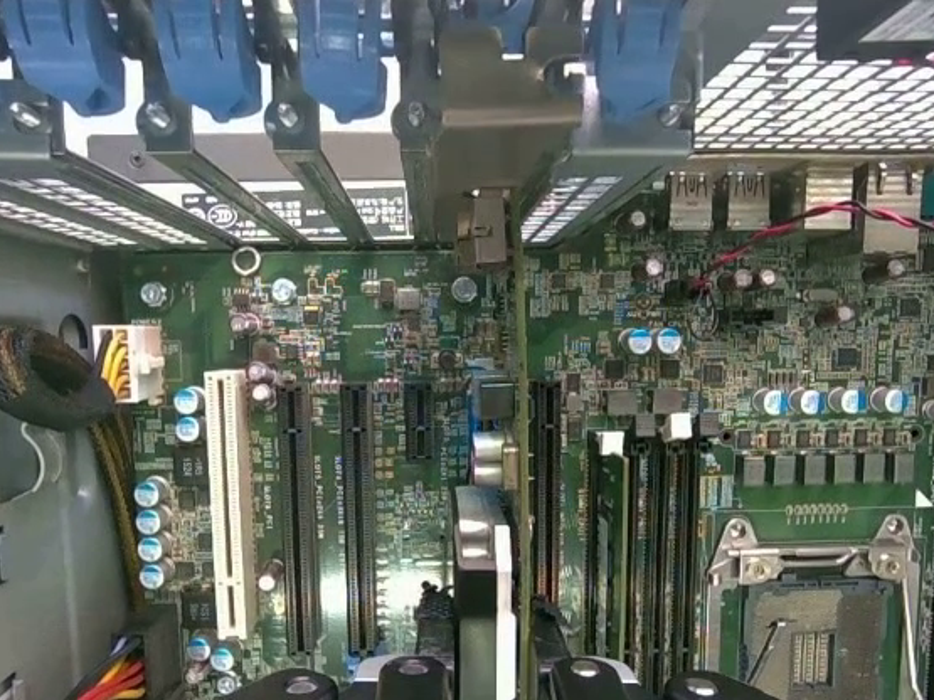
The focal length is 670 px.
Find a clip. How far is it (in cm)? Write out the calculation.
Position in the image: (204, 51)
Edges: (164, 67), (253, 47)
Size in pixels = sqrt((253 - 164)**2 + (67 - 47)**2) = 91 px
Physical size ~ 1.2 cm
Depth = focal length * physical size / size in pixels = 670 * 1.2 / 91 = 8.8 cm
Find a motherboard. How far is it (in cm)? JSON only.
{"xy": [756, 337], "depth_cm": 22.0}
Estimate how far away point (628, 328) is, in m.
0.218
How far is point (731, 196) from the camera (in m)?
0.200
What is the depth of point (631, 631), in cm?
22.7
